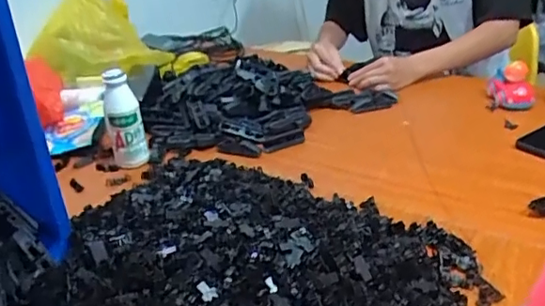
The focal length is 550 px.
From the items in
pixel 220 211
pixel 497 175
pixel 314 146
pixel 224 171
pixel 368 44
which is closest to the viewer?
pixel 220 211

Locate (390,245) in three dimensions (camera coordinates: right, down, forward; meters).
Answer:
(0.123, 0.097, 0.578)

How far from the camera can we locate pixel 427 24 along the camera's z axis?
1395mm

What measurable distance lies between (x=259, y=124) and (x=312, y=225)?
37.5 cm

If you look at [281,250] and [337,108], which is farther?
[337,108]

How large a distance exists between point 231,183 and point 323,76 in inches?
19.73

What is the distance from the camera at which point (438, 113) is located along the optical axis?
98.1 cm

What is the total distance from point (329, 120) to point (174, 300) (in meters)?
0.547

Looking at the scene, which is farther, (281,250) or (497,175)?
(497,175)

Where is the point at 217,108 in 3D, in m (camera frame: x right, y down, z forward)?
(-0.094, -0.076, 0.946)

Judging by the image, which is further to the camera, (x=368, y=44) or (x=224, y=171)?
(x=368, y=44)

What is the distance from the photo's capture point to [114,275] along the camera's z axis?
50.7 centimetres

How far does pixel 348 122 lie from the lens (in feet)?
3.152

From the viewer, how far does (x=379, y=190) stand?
730mm

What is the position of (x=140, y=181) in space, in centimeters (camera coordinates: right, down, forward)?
(-19.1, 4.2, 80.0)

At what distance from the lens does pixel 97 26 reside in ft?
3.780

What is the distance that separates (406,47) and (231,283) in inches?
41.58

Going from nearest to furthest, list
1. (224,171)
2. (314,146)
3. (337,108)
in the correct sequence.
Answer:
(224,171), (314,146), (337,108)

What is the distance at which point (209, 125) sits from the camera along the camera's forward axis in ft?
2.971

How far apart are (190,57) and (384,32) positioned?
531mm

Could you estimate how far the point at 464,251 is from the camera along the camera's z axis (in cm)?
59.7

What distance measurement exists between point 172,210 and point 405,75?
641 millimetres

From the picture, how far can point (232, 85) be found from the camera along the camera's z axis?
979 mm
